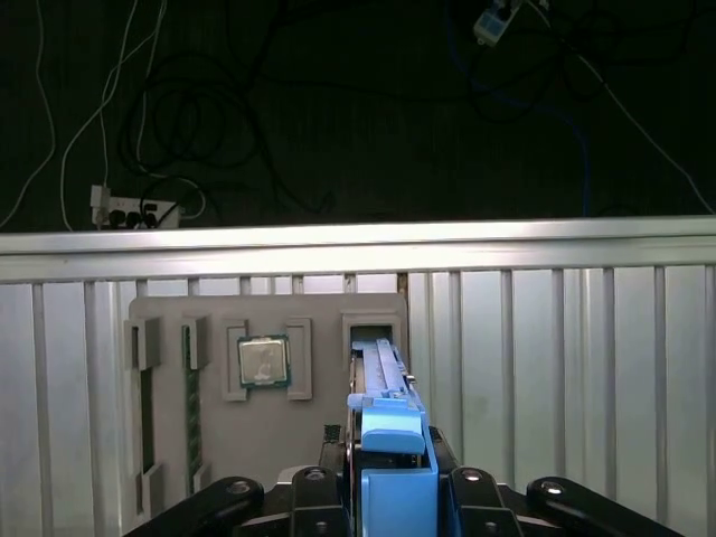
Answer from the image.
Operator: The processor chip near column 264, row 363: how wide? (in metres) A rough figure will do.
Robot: Looks like 0.04 metres.
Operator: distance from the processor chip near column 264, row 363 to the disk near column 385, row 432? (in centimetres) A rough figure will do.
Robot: Around 20 centimetres, point to point.
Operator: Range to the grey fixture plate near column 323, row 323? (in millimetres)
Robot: I'd say 329 millimetres.
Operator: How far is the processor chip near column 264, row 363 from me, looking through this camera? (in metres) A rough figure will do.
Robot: I'd say 0.32 metres.
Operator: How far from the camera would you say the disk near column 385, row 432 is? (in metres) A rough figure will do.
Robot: Close to 0.13 metres.
